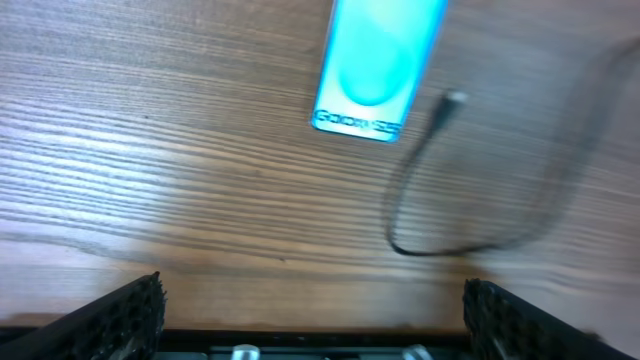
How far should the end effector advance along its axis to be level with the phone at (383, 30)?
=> around 163 millimetres
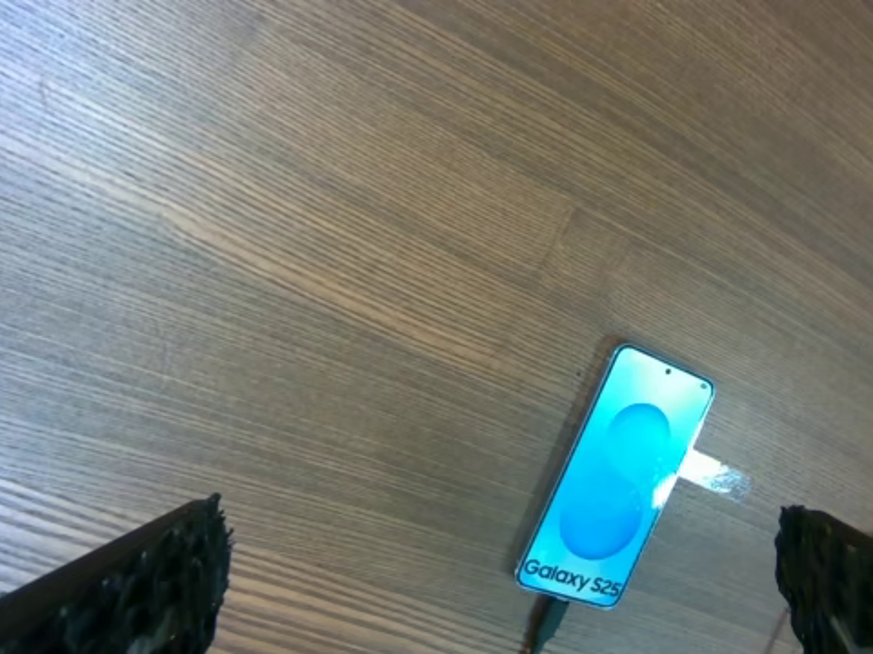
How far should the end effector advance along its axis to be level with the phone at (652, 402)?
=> around 207 millimetres
